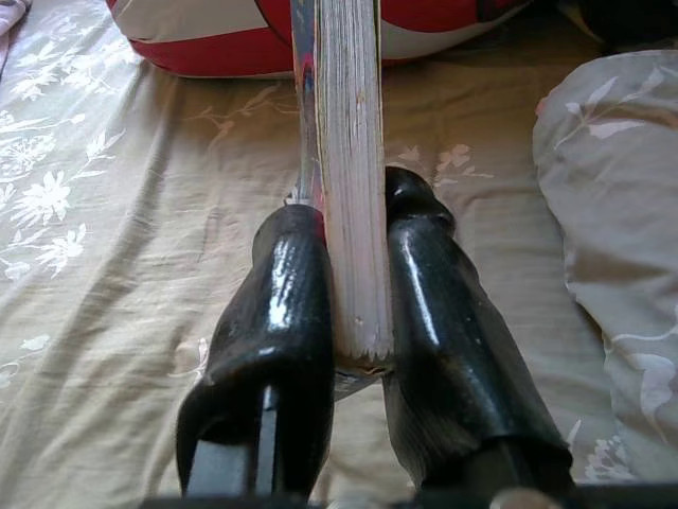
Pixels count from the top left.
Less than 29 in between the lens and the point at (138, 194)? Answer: Yes
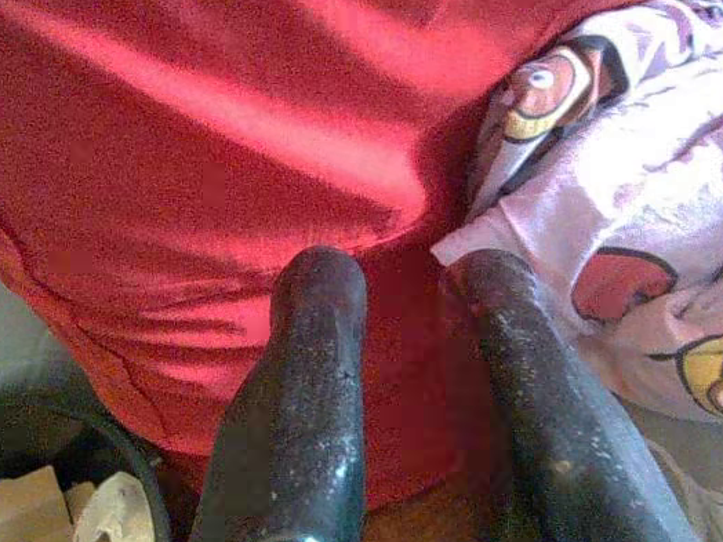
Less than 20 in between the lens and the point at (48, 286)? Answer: Yes
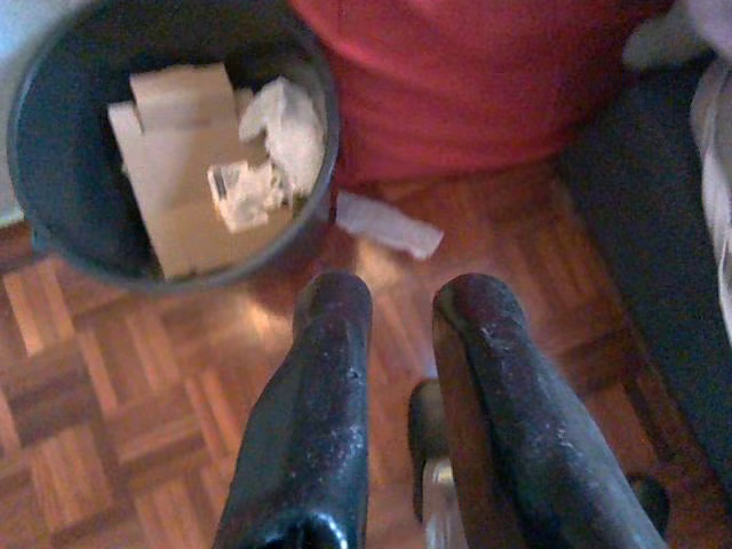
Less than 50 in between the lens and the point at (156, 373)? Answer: Yes
